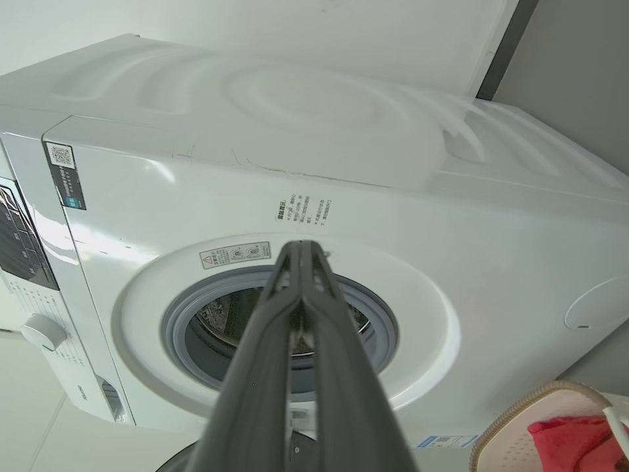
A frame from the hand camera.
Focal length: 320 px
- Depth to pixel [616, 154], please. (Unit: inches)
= 20.6
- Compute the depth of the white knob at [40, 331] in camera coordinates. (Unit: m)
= 0.409
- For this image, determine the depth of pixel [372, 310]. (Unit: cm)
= 43.1
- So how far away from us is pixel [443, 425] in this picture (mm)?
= 629
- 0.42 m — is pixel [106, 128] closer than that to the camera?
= Yep
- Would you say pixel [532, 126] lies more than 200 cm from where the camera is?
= Nope
